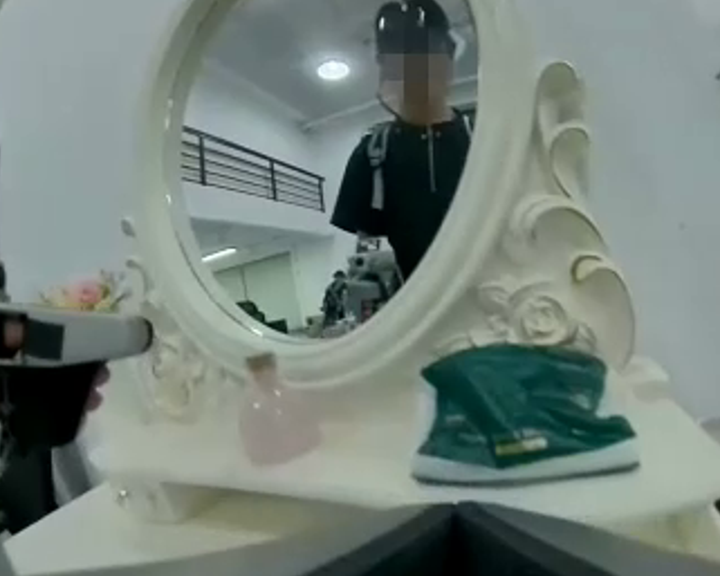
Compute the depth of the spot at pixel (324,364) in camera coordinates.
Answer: Approximately 35.5 cm.
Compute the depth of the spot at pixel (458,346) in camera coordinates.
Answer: Approximately 30.4 cm.
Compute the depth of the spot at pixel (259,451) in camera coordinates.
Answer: Approximately 31.5 cm.
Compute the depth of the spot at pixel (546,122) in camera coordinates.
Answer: Approximately 25.1 cm.
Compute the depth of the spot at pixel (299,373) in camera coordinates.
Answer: Approximately 36.7 cm.
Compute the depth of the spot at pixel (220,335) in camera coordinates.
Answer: Approximately 42.4 cm.
